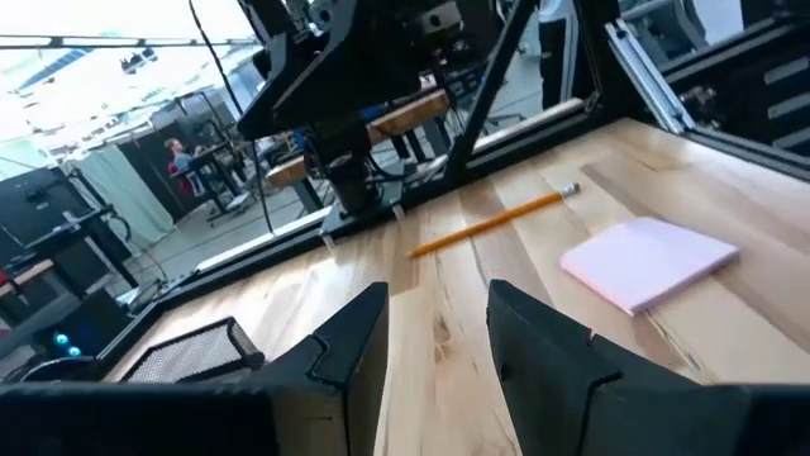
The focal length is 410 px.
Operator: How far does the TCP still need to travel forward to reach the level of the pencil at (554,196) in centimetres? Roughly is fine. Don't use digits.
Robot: Thirty centimetres.
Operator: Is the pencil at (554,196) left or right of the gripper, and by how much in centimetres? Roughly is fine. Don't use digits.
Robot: Right: thirteen centimetres.
